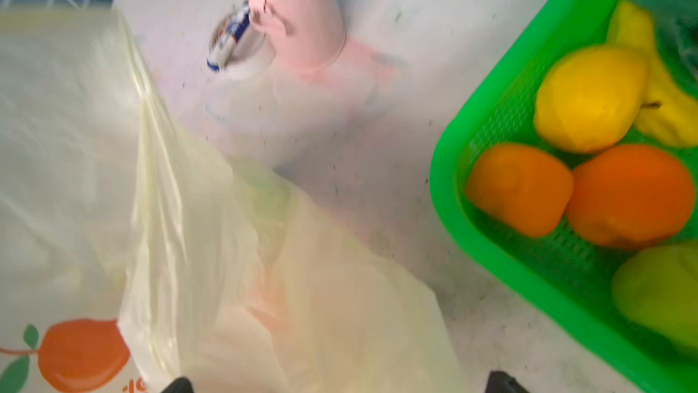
For alignment with the banana at 677,119, the direction of travel is right.
Along where the gripper points, the separation between its tips and the yellow fruit at 588,96 is 6.9 in.
The pale green fruit at 690,299 is located 9.3 in from the end effector's fingertips.
In the gripper's frame, the banana at 677,119 sits relative to its pointing line, up or down, at 1.7 in up.
To be in line with the yellow fruit at 588,96, the fingertips should slide 7.4 in to the right.
